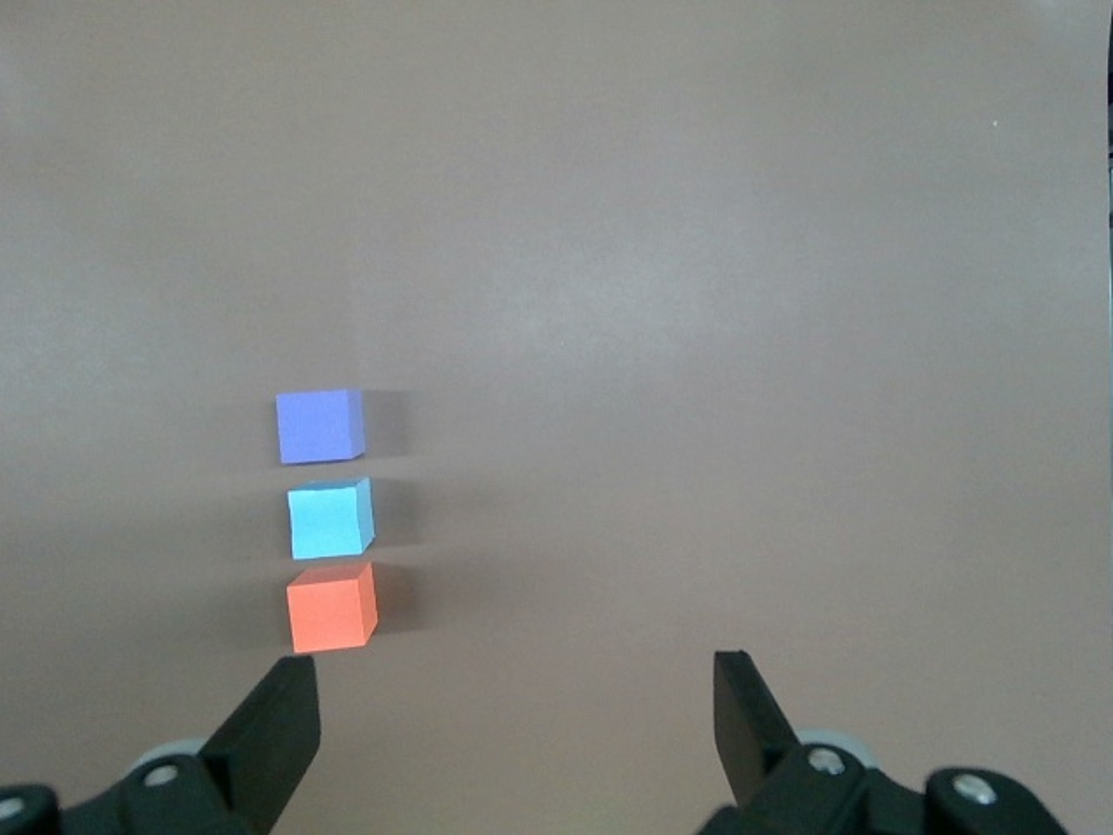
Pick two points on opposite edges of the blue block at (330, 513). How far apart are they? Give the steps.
Physical span ≈ 6.4 cm
Edge pixels: (328, 483), (334, 555)
Span in the image = √((334 - 328)² + (555 - 483)²) = 72 px
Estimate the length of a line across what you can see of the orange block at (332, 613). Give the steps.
Physical span ≈ 7.3 cm
Edge pixels: (327, 566), (337, 648)
Span in the image = √((337 - 327)² + (648 - 566)²) = 83 px
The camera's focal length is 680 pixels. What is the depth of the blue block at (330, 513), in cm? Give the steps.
Distance from the camera = focal length · physical span / span in the image = 680 · 6.4 / 72 = 60.4 cm
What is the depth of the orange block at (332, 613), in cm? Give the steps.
Distance from the camera = focal length · physical span / span in the image = 680 · 7.3 / 83 = 59.8 cm
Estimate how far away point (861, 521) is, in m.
0.681
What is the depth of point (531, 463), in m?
0.652
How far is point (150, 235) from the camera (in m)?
0.612
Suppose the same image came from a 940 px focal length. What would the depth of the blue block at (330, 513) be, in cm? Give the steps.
Distance from the camera = focal length · physical span / span in the image = 940 · 6.4 / 72 = 83.6 cm
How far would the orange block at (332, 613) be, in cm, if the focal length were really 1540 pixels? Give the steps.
Distance from the camera = focal length · physical span / span in the image = 1540 · 7.3 / 83 = 135.4 cm
